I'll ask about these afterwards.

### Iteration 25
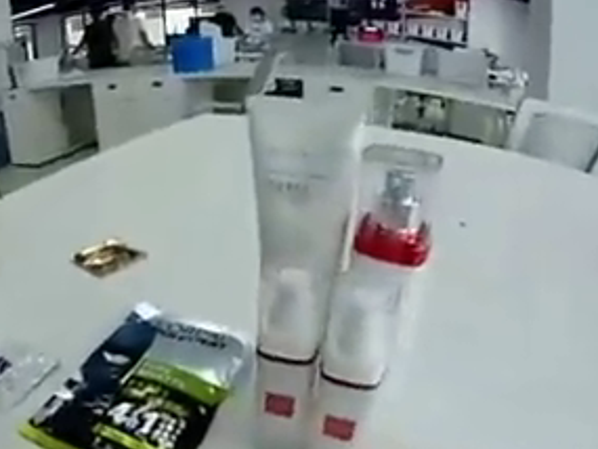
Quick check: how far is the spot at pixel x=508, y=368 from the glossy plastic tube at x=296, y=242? Around 21.7 cm
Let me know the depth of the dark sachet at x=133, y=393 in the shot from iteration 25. Around 26.4 cm
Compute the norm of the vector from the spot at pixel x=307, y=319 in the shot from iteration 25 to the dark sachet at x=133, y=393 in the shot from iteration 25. Around 15.1 cm

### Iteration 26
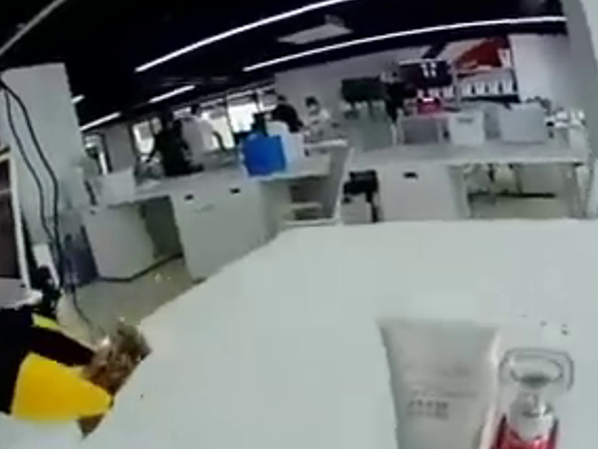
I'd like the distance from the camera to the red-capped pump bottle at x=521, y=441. Around 18.0 cm
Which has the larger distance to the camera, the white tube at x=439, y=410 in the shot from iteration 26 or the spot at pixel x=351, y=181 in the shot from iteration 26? The spot at pixel x=351, y=181 in the shot from iteration 26
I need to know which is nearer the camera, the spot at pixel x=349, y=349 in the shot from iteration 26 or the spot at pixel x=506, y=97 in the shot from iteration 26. The spot at pixel x=349, y=349 in the shot from iteration 26
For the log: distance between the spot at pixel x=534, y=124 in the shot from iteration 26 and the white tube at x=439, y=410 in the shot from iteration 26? Around 307.2 cm
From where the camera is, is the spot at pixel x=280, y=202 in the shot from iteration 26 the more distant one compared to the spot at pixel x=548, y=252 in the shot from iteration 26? Yep
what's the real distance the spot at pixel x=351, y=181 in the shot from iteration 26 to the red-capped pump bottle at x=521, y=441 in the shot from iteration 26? Around 246.8 cm
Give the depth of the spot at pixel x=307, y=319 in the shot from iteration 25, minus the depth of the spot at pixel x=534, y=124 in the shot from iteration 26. -251.8 cm
